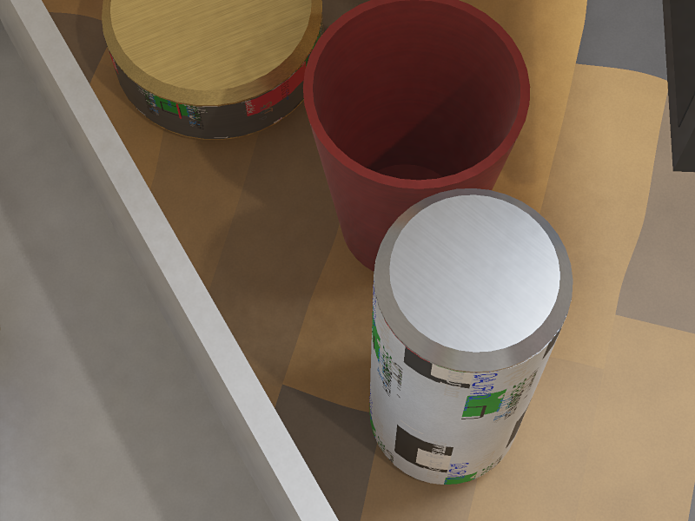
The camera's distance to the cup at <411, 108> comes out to 466 mm.
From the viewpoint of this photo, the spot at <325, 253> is 487 mm away.
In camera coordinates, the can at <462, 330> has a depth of 332 mm.
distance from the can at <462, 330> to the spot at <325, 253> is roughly 161 mm
